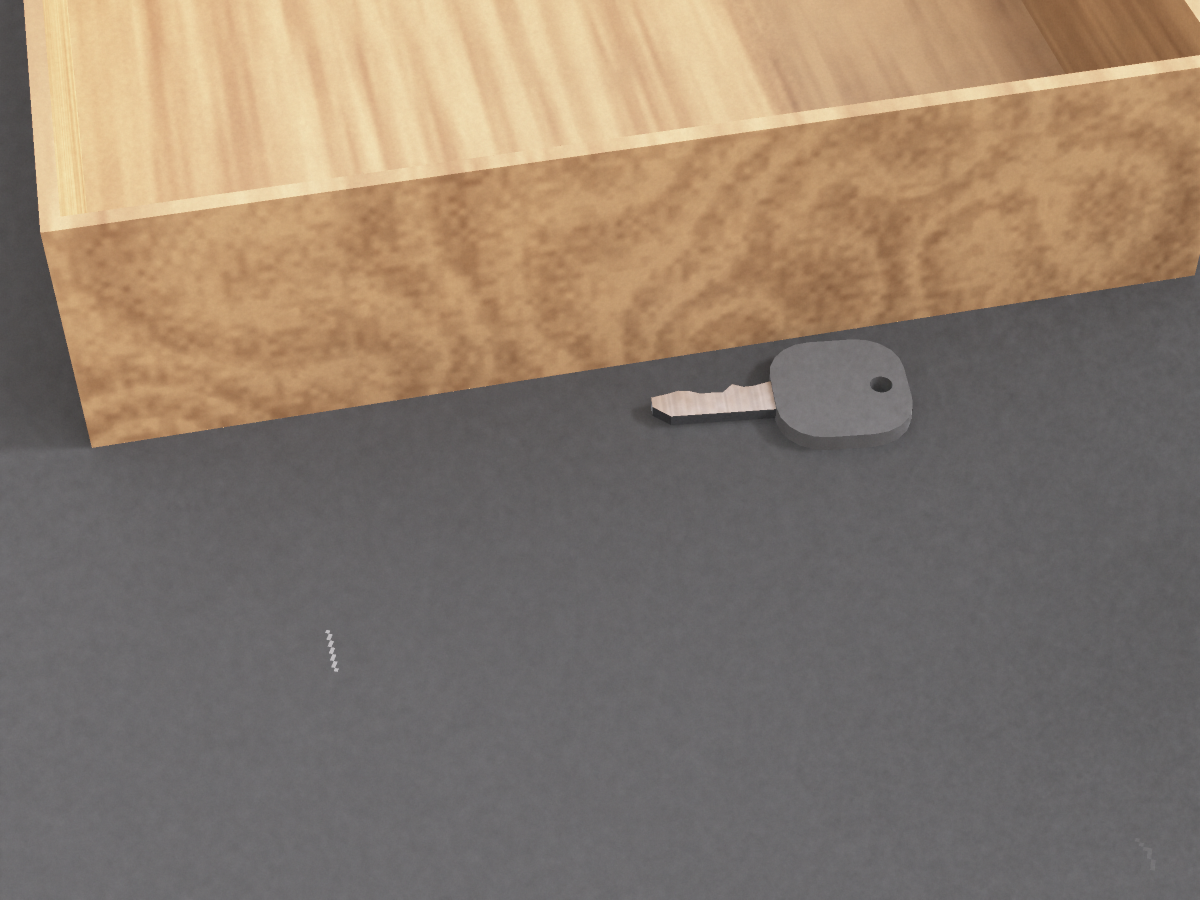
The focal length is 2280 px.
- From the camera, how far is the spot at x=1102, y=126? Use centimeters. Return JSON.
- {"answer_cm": 39.5}
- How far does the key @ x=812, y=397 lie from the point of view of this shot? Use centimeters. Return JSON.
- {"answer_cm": 40.0}
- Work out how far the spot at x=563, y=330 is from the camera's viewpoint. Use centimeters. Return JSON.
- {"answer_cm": 40.2}
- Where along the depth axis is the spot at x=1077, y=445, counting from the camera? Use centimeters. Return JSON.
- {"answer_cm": 39.6}
